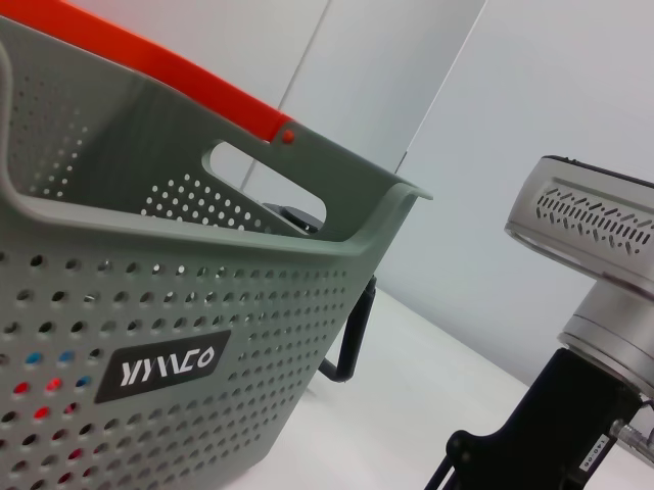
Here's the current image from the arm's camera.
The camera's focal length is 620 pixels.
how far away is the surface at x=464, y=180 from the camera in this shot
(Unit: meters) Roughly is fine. 0.93
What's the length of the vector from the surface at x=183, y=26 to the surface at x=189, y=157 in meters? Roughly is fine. 0.11
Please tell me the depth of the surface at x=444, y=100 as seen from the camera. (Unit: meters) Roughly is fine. 0.94
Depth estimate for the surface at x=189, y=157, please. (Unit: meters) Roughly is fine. 0.45
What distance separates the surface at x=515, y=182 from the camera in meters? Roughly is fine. 0.90
